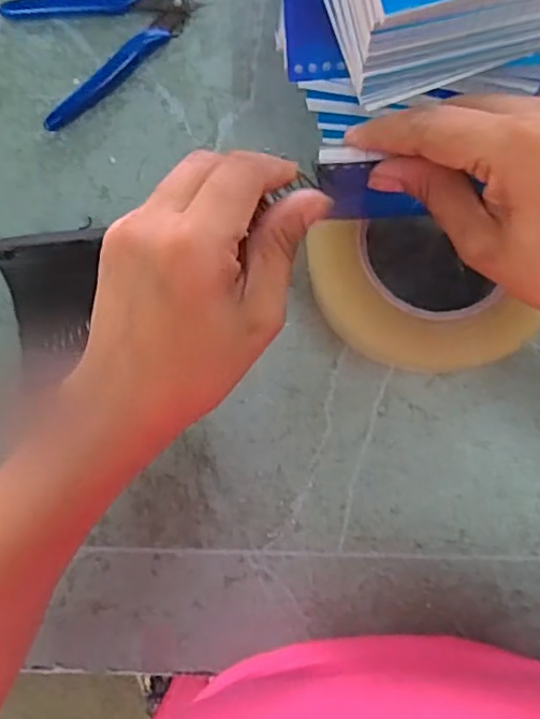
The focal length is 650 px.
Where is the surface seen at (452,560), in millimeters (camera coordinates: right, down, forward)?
(99, 107, 360)

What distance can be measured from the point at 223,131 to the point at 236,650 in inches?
11.66

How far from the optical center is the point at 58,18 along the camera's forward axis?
15.71 inches

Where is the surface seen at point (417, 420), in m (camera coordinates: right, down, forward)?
(0.082, 0.033, 0.366)

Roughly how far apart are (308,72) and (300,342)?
5.77 inches

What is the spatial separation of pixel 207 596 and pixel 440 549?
5.10 inches

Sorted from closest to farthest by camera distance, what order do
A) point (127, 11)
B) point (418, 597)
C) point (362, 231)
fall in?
point (362, 231), point (418, 597), point (127, 11)

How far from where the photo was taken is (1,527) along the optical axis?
0.826ft

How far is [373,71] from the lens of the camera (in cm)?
26.5

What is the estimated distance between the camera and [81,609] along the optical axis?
37.1 cm

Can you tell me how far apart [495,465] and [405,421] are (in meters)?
0.054

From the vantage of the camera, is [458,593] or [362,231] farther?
[458,593]

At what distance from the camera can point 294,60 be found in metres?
0.284

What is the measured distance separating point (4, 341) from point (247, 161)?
9.24 inches

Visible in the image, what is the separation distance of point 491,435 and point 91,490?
0.221 metres

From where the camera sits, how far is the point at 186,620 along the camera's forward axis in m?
0.369

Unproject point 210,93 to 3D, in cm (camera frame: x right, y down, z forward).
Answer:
(-3.6, -16.3, 38.9)

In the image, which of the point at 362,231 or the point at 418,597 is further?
the point at 418,597

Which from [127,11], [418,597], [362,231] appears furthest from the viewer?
[127,11]

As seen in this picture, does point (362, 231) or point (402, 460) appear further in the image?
point (402, 460)

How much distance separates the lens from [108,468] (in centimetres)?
24.1

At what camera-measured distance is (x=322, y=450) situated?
36.9 centimetres

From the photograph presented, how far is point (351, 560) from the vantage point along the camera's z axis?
0.364m
